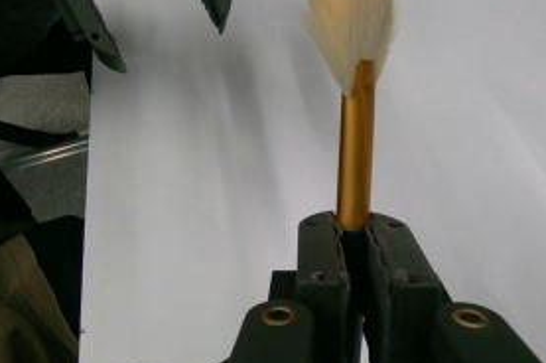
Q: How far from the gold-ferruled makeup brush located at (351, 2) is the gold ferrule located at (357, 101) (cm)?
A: 2.0
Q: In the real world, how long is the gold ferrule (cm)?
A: 3.6
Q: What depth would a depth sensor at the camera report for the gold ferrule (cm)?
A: 9.1
